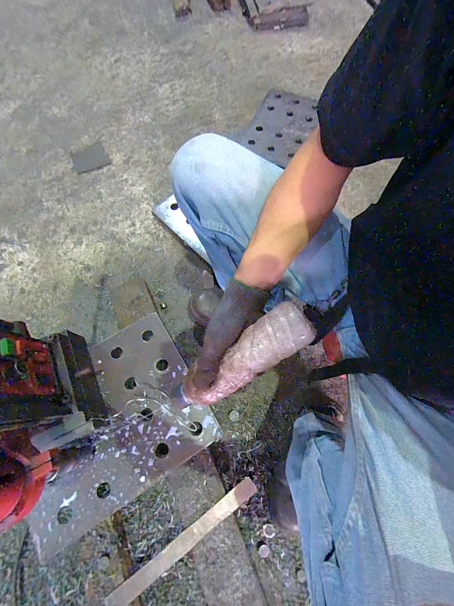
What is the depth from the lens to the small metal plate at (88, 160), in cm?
90.2
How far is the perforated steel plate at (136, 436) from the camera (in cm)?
50.9
